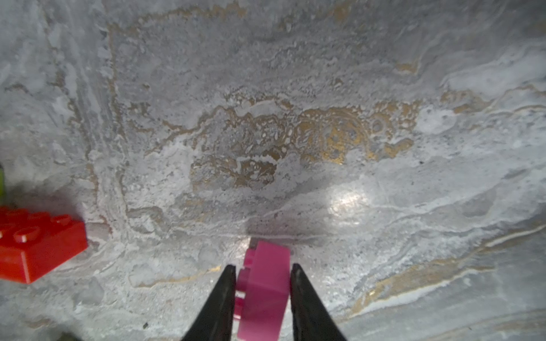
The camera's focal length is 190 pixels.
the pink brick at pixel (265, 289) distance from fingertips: 1.5 centimeters
